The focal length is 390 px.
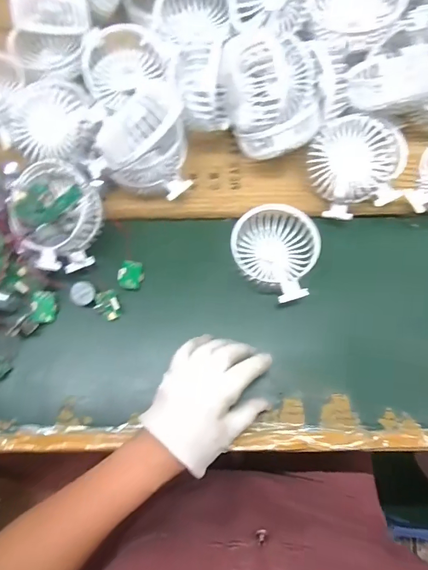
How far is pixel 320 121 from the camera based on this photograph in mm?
417

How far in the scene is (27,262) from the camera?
0.404m

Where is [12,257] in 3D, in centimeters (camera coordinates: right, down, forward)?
(-20.3, -2.6, 39.8)

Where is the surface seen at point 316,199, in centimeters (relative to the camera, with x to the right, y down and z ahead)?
(11.4, -9.4, 43.8)

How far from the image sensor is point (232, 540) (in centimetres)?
29.3

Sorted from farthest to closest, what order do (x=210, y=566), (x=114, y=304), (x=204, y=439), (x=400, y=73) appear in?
(x=400, y=73) > (x=114, y=304) > (x=204, y=439) > (x=210, y=566)

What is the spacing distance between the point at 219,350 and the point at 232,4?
377mm

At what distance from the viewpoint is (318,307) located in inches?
24.78

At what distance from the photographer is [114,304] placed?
15.52 inches

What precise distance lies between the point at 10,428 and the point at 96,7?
0.517 meters

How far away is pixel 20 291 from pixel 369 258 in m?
0.482

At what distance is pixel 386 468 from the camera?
101.8 cm

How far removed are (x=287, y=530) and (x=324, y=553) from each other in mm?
34

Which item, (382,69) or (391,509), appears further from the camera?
(391,509)

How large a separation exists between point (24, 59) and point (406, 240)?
0.554 m

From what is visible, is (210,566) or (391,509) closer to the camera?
(210,566)

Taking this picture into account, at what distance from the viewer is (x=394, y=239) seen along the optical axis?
0.578 meters

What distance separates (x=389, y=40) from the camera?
0.445 meters

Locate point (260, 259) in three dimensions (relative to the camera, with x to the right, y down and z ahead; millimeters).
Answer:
(50, -26, 418)

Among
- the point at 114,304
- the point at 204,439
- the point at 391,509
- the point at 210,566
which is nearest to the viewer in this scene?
the point at 210,566

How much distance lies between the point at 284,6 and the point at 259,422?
43.7 centimetres

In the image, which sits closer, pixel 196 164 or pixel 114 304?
pixel 114 304

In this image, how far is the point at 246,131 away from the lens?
0.423 meters
